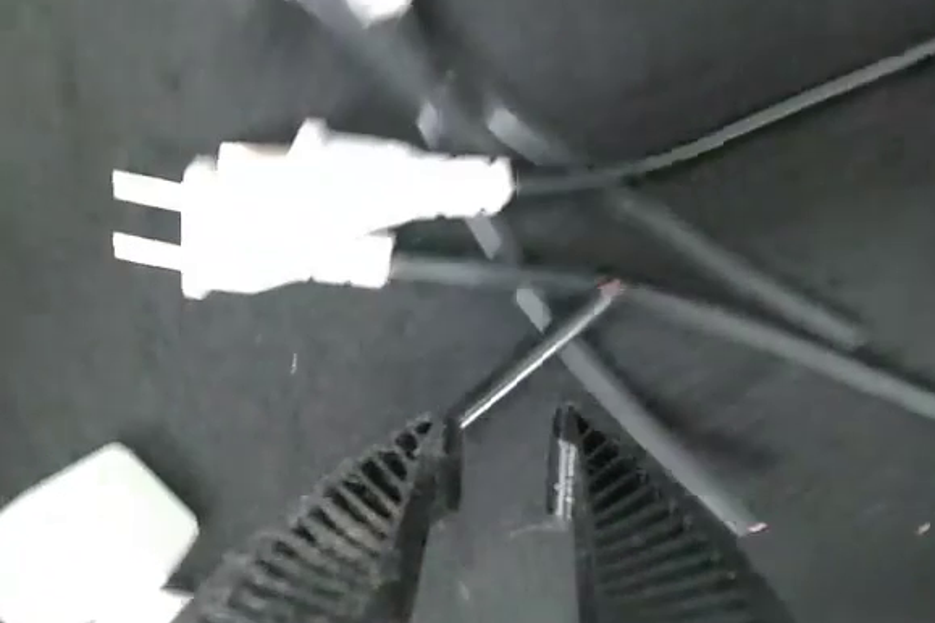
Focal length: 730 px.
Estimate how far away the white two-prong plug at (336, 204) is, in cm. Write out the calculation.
Actual size ≈ 6.1 cm
Endpoints: (181, 214), (513, 193)
Size in the image = √((513 − 181)² + (214 − 193)²) = 333 px
Distance from the camera = focal length × actual size ÷ size in the image = 730 × 6.1 ÷ 333 = 13.4 cm
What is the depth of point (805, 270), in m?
0.14
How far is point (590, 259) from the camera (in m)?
0.14
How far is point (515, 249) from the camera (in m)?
0.14
